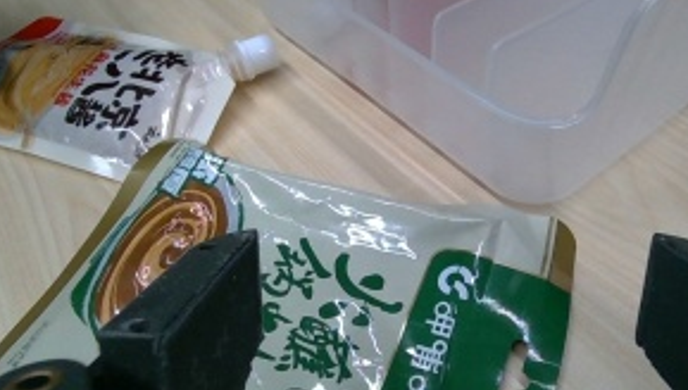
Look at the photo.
How far does the green pouch at pixel (313,293) lie from the point of view of this shot? -> about 174 mm
So how far away from us is the point at (427,43) in this picture? -> about 204 mm
Checking: how far is the point at (413,117) from the green pouch at pixel (313,293)? -> about 89 mm
The point at (1,353) from the point at (10,189), distance? -> about 90 mm
